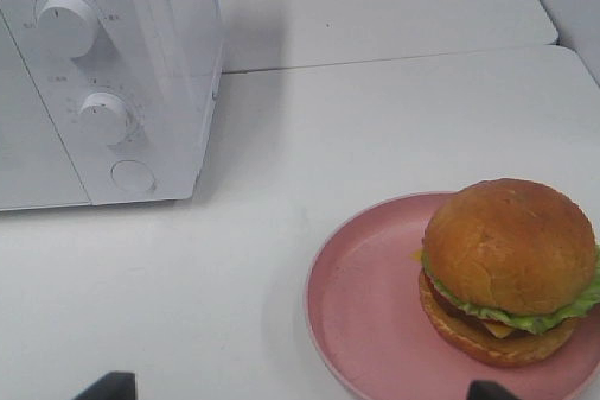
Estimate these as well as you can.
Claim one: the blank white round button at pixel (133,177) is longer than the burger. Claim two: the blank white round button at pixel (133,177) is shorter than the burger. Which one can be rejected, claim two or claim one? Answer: claim one
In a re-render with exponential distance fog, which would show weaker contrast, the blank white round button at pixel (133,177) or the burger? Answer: the blank white round button
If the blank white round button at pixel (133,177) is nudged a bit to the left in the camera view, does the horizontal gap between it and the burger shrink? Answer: no
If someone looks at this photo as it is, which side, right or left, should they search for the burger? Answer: right
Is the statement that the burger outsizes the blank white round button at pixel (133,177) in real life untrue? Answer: no
